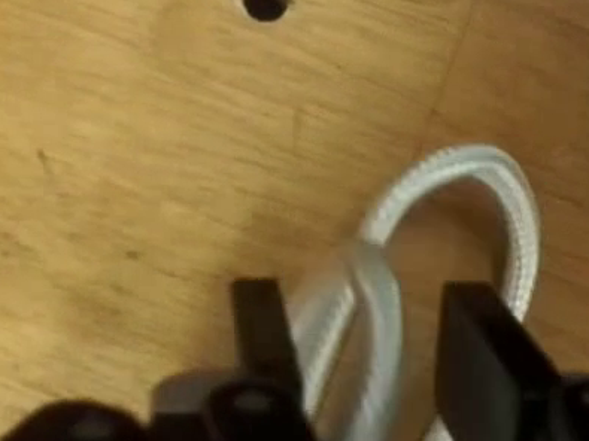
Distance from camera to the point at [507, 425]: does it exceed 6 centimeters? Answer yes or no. yes
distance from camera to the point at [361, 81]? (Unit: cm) 23.0 centimeters
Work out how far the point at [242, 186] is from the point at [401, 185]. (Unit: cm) 3.4 centimeters
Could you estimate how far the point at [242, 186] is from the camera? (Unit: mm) 230 millimeters
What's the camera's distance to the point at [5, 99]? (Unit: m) 0.225 meters
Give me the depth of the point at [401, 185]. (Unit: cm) 21.6 centimeters
